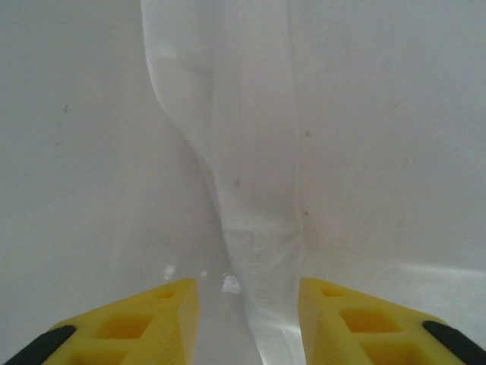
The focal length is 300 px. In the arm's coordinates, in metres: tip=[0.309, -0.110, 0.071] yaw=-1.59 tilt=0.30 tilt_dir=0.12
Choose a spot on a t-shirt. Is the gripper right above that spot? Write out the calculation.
T-shirt: at (258, 214)
Going straight down, the gripper lands at: (252, 237)
Error right in the image ≈ 0.003 m
Error up in the image ≈ 0.012 m
Image right, in the arm's axes = (cos(yaw), sin(yaw)) = (cos(-1.59), sin(-1.59)) = (-0.019, -1.000)
Image up, in the arm's axes = (-sin(yaw), cos(yaw)) = (1.000, -0.019)
Move = error right × image right + error up × image up = 0.003 × (-0.019, -1.000) + 0.012 × (1.000, -0.019) = (0.012, -0.003) m
Goal = tip + move = (0.309, -0.110) + (0.012, -0.003) = (0.321, -0.113) m
Length of the move = √(0.012² + (-0.003)²) = 0.012 m
Lined up (within 0.02 m)? 0.012 < 0.02, so yes
